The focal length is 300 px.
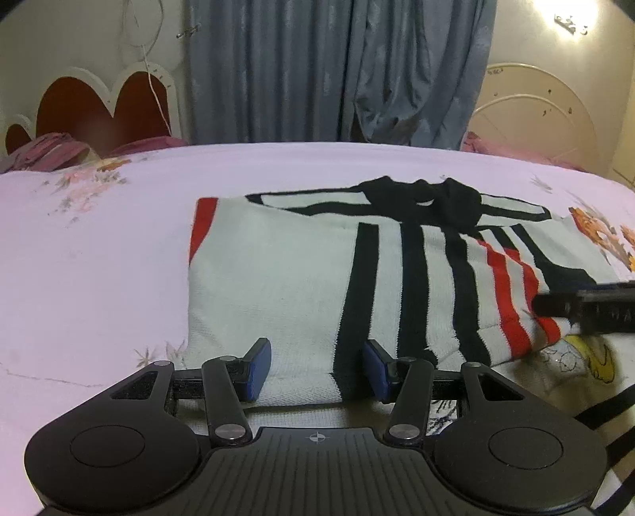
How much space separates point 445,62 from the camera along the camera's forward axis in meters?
1.071

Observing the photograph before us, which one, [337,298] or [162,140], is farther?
[162,140]

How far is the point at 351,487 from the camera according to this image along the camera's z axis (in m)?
0.046

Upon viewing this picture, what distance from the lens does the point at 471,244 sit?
225 millimetres

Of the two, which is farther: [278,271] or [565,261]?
[565,261]

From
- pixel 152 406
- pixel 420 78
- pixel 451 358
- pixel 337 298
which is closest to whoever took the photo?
pixel 152 406

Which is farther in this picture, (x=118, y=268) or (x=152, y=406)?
(x=118, y=268)

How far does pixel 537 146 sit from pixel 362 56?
4.328 feet

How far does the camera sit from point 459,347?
157mm

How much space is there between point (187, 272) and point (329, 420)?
0.149 m

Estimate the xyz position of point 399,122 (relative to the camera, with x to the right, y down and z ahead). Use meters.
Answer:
(0.374, -0.701, 1.205)

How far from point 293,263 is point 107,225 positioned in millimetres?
220

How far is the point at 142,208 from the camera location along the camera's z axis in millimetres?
282

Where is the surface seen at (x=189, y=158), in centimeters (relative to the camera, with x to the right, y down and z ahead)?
(-18.8, -17.1, 38.4)

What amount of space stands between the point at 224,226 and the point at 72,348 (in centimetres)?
15.5

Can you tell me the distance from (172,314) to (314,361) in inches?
3.93

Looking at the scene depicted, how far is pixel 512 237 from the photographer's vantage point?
268 millimetres

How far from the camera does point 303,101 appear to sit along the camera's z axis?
1.251m

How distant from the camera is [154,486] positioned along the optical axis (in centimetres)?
3.9

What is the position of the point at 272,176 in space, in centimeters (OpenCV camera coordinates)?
(-5.3, -11.6, 33.7)

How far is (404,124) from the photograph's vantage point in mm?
1223

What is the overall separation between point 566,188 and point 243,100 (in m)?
1.338

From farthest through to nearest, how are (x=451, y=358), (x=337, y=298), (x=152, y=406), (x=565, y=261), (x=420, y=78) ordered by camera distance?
1. (x=420, y=78)
2. (x=565, y=261)
3. (x=337, y=298)
4. (x=451, y=358)
5. (x=152, y=406)
